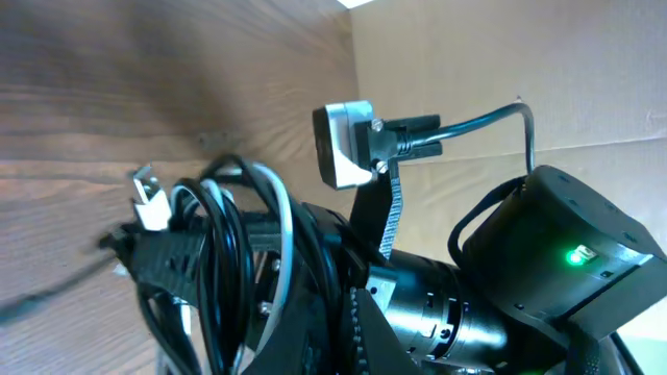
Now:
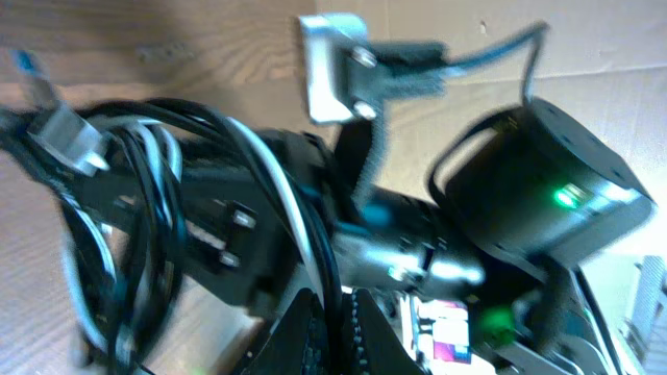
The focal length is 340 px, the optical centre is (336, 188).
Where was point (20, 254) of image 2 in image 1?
[83, 304]
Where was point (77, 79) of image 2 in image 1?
[148, 158]
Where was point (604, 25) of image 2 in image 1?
[649, 93]
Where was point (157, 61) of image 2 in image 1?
[214, 142]
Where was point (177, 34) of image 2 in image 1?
[232, 120]
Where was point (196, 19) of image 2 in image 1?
[249, 107]
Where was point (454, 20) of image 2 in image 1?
[489, 96]
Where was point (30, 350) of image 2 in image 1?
out of view
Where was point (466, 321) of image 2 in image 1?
out of view
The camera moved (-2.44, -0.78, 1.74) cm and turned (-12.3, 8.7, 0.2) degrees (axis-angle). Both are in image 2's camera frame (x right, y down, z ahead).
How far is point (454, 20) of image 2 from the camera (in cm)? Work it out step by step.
Match in image 1: (489, 96)
Lens distortion: small
With the camera's turn undone = (489, 96) rotated by (12.3, -8.7, -0.2) degrees = (440, 19)
Shift in x = 440 − 454 = -14 px
Pixels from centre = 440 − 336 = 104 px
Depth = (focal length × move right − pixels from centre × move ahead) / shift = (340 × (-2.44) − 104 × 1.74) / (-14) = (-829.6 − 180.96) / (-14) = -1010.56 / (-14) = 72.2 cm
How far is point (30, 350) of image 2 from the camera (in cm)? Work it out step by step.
Match in image 1: out of view, so can't triangulate
Estimated depth ≈ 25.2 cm
